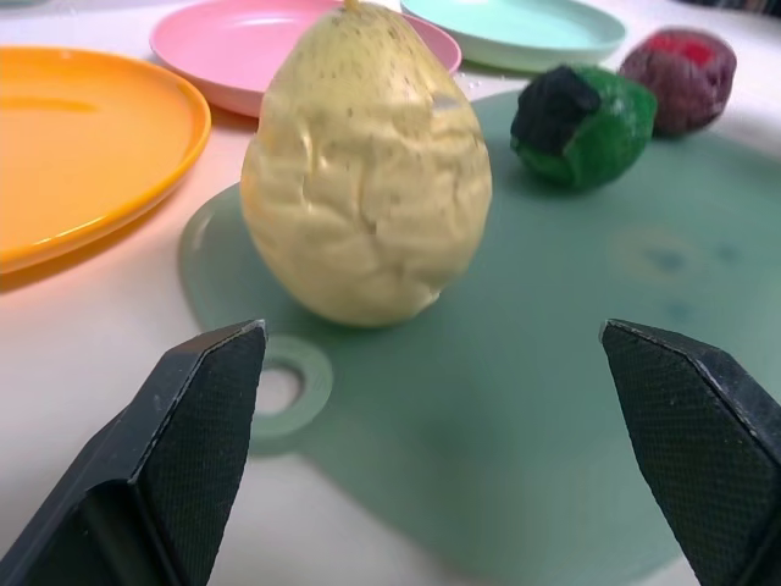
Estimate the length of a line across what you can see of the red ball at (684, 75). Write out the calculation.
Actual size ≈ 6.0 cm
Opposite edges: (658, 32), (712, 121)
Apparent size = sqrt((712 - 658)^2 + (121 - 32)^2) = 104 px
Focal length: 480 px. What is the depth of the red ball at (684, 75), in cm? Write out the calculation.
Distance = focal length * actual size / apparent size = 480 * 6.0 / 104 = 27.7 cm
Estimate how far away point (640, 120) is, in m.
0.206
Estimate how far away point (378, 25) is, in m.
0.119
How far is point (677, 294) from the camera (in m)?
0.187
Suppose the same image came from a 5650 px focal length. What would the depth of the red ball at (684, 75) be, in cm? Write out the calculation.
Distance = focal length * actual size / apparent size = 5650 * 6.0 / 104 = 326.0 cm
